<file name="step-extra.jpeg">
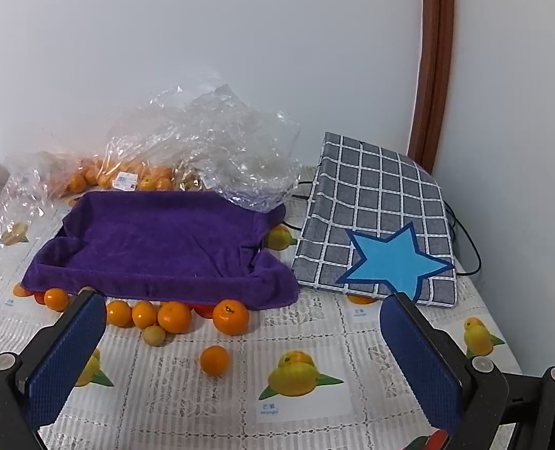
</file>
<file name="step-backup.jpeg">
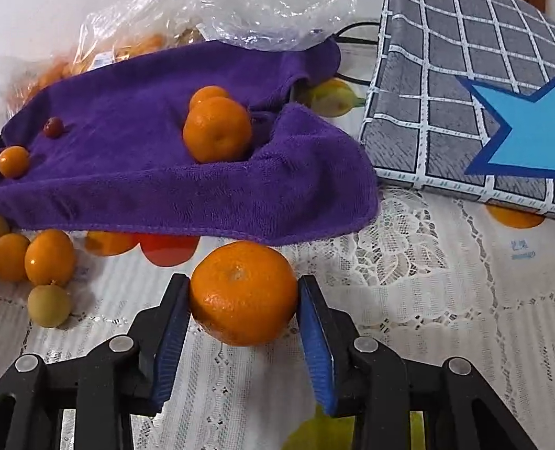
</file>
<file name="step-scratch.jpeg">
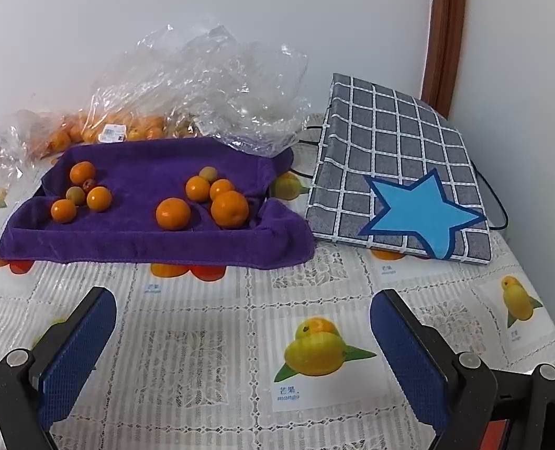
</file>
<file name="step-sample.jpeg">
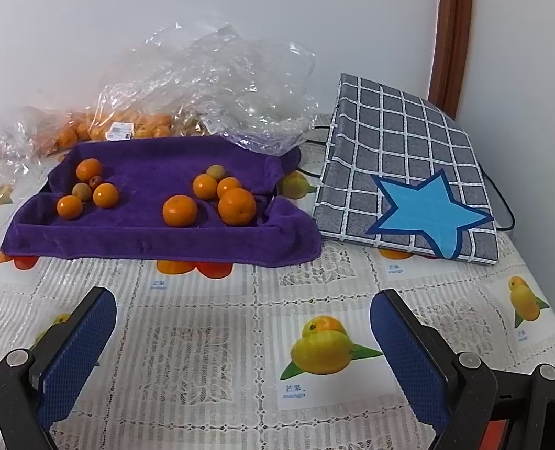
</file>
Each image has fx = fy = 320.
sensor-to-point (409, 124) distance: 0.464m.
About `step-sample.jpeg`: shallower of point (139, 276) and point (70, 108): Point (139, 276).
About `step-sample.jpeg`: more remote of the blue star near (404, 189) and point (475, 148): Point (475, 148).
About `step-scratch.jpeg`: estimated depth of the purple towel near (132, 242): 0.316m.
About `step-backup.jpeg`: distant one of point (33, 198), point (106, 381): Point (33, 198).
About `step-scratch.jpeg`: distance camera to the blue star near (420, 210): 0.374m.
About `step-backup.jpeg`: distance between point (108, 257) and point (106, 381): 0.127m.
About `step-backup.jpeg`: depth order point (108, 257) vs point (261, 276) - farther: Point (108, 257).
